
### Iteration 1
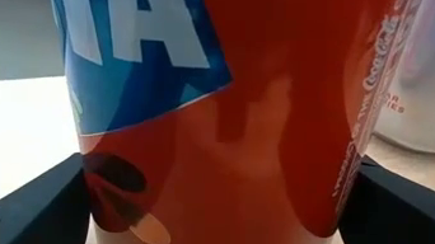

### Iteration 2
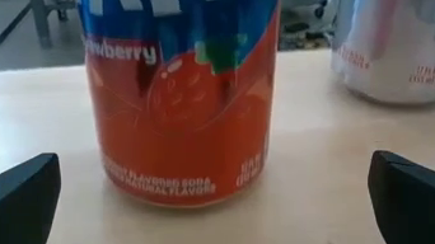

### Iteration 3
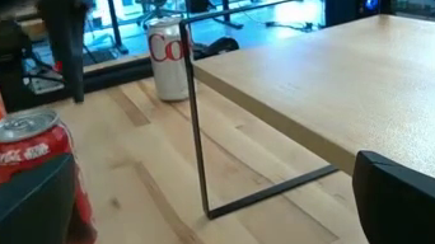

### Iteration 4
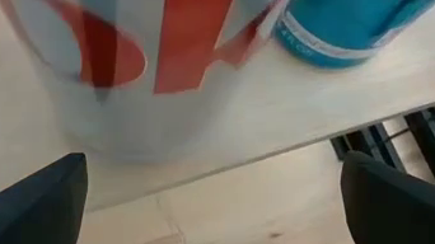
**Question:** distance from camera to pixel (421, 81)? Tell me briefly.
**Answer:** 18.4 centimeters, roughly.

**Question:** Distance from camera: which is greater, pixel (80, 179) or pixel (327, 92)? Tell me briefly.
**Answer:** Pixel (327, 92), I'd say.

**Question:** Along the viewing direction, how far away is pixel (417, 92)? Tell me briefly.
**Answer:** 18.2 centimeters, roughly.

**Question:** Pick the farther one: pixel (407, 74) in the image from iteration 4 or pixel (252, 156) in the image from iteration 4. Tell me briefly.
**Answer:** Pixel (407, 74) in the image from iteration 4 sits farther back.

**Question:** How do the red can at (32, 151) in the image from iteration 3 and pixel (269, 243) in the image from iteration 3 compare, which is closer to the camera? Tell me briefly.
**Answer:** The red can at (32, 151) in the image from iteration 3 is nearer.

